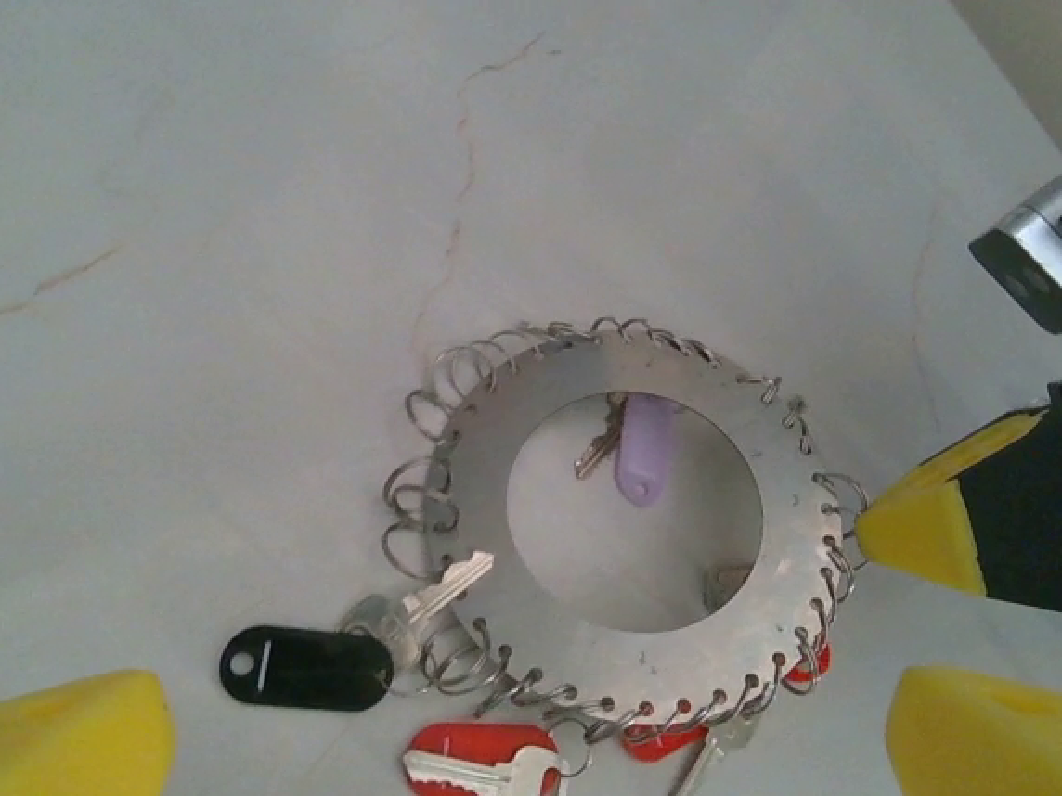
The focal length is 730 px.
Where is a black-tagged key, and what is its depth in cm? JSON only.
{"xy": [270, 667], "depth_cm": 20.3}
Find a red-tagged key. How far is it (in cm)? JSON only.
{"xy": [481, 743], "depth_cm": 21.9}
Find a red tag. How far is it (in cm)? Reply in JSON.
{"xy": [667, 743], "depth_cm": 24.0}
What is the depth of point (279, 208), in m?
0.26
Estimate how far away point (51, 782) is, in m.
0.07
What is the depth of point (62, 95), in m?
0.24
